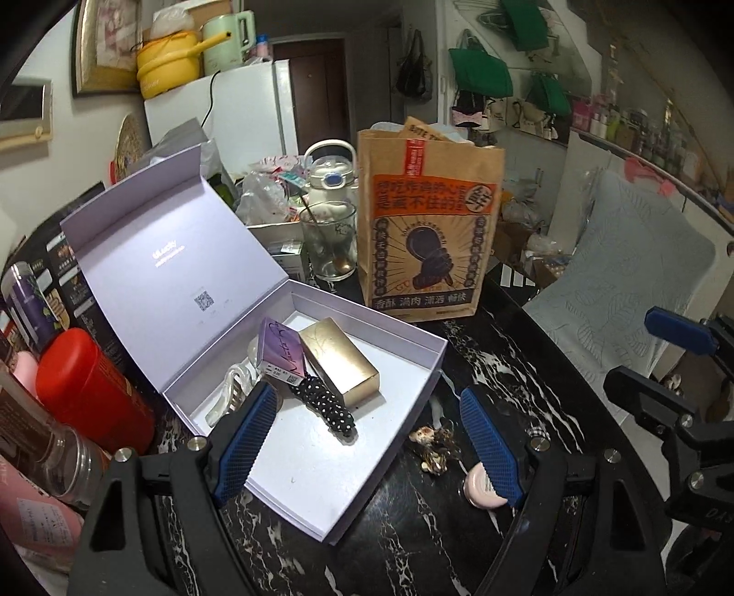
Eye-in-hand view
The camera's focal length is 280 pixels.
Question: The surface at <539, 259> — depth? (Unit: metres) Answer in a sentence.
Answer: The range from the camera to the surface at <539, 259> is 1.354 metres.

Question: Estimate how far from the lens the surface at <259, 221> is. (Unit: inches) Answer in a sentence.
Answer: The surface at <259, 221> lies at roughly 17.1 inches from the camera.

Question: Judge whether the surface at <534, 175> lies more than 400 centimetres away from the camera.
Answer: No

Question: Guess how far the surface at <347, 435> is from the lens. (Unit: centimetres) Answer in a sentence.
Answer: The estimated depth of the surface at <347, 435> from the camera is 25.1 centimetres.

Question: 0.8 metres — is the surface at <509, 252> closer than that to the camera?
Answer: No

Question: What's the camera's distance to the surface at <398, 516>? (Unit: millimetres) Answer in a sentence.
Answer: The z-distance from the camera to the surface at <398, 516> is 202 millimetres.

